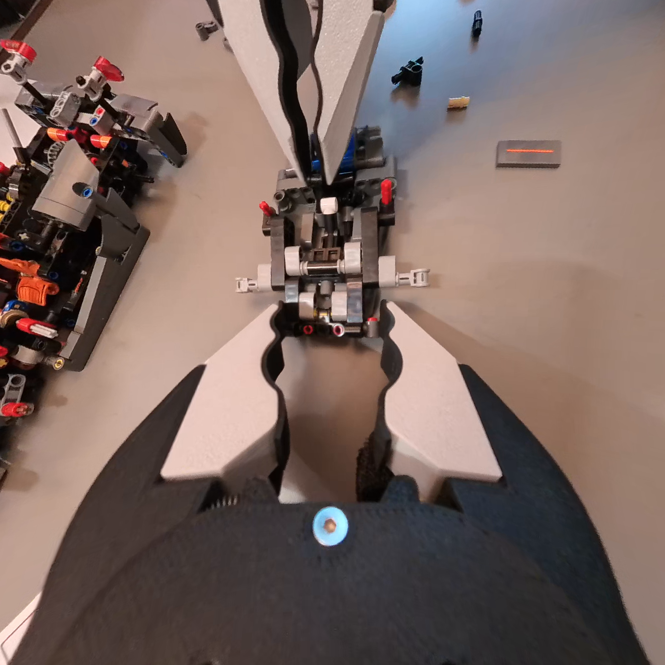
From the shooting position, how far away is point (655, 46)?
164mm

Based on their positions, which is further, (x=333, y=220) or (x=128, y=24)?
(x=128, y=24)

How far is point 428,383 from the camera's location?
84mm

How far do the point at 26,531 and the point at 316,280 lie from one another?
8.39 inches

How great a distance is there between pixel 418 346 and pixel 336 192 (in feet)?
0.348

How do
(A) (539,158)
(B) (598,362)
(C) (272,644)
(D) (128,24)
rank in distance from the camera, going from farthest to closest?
(D) (128,24) → (A) (539,158) → (B) (598,362) → (C) (272,644)

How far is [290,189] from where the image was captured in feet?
0.524

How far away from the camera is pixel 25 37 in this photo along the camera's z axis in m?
0.280

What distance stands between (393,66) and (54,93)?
235 mm

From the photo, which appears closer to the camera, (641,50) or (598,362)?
(598,362)

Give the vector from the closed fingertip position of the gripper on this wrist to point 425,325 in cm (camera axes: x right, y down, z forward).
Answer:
(4.9, 1.2, -0.4)

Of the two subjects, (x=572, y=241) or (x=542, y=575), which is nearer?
(x=542, y=575)

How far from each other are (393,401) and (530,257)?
0.126 meters

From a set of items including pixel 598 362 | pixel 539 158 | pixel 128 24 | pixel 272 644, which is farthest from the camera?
pixel 128 24

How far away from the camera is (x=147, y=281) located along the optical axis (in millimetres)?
184

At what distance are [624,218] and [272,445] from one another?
20.1cm

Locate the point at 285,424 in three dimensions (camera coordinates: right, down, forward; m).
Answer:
(-0.013, 0.026, 0.078)

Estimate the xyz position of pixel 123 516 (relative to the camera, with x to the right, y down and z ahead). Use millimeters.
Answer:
(-40, 36, 54)

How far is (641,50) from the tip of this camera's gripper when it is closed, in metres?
0.238

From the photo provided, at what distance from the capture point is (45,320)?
0.166 meters

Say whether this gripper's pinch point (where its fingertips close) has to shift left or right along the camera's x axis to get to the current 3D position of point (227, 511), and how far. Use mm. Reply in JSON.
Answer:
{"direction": "left", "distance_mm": 19}

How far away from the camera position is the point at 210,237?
185 mm

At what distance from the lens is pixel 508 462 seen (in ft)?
0.207

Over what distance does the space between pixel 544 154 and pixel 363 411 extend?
17.5cm

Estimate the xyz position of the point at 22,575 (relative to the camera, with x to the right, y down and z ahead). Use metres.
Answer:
(-0.166, 0.131, 0.150)

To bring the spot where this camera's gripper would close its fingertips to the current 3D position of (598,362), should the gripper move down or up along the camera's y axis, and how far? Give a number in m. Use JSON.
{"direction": "down", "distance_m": 0.030}

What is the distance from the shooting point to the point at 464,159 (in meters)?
0.168
